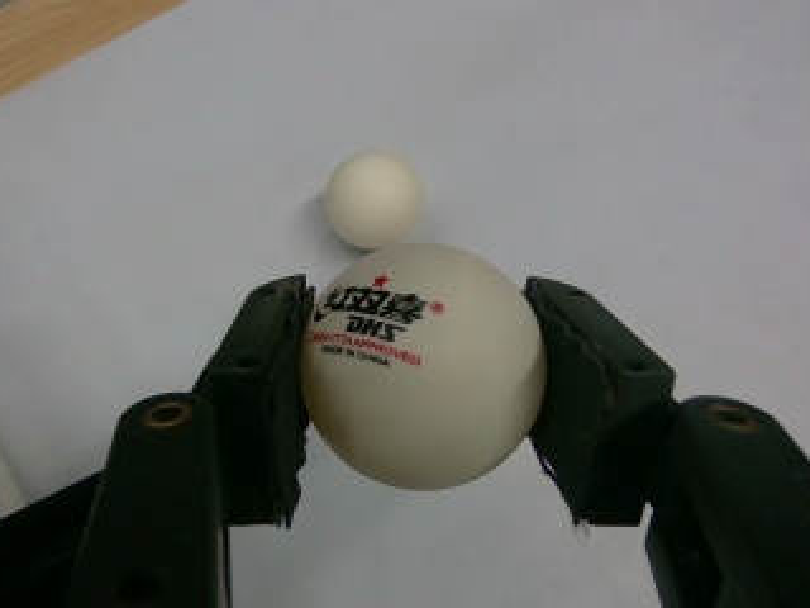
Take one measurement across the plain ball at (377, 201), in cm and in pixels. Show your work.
Actual span ≈ 3.9 cm
Opposite edges: (322, 201), (421, 201)
Apparent span = 421 - 322 = 99 px
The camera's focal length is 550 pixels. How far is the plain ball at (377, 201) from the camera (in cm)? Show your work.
Distance from the camera = focal length * actual span / apparent span = 550 * 3.9 / 99 = 21.7 cm
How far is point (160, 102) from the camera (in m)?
0.276
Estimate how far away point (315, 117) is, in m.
0.271
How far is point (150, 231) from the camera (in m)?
0.245
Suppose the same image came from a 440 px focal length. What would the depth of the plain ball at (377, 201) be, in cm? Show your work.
Distance from the camera = focal length * actual span / apparent span = 440 * 3.9 / 99 = 17.3 cm
